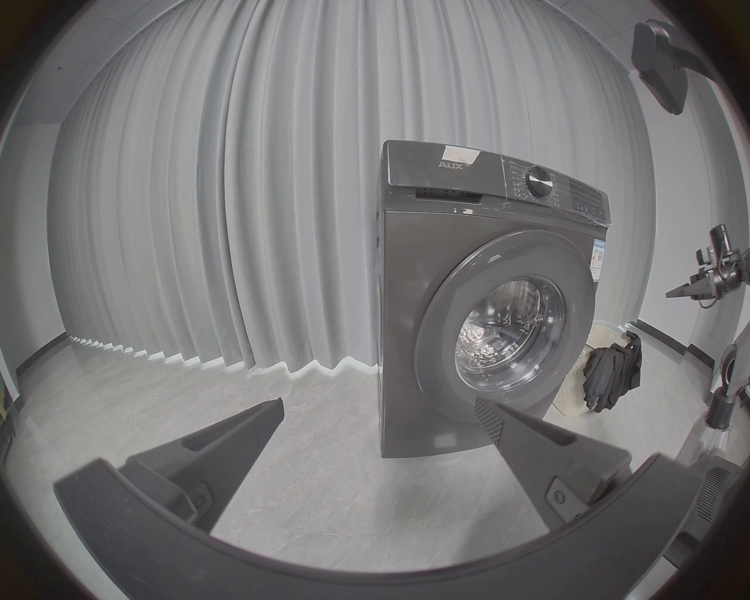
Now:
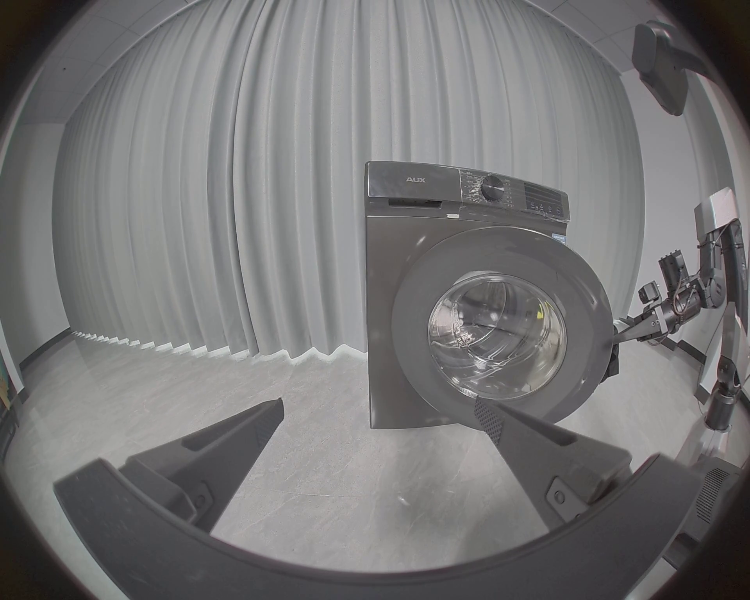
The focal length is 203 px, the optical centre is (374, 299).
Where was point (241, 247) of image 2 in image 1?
[233, 250]
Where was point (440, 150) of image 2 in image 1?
[457, 142]
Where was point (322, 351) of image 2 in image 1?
[324, 365]
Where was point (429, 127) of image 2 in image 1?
[444, 117]
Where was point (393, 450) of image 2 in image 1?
[407, 481]
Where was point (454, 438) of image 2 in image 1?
[474, 465]
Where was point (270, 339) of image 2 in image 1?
[268, 351]
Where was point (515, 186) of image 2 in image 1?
[561, 182]
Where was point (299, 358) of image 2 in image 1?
[299, 372]
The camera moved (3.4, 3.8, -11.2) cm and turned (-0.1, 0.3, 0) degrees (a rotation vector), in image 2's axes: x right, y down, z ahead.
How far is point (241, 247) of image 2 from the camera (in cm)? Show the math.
In image 1: (233, 250)
Lens distortion: too large to triangulate
Depth ≈ 88.9 cm
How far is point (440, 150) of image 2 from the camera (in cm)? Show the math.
In image 1: (457, 142)
Lens distortion: too large to triangulate
Depth ≈ 80.4 cm
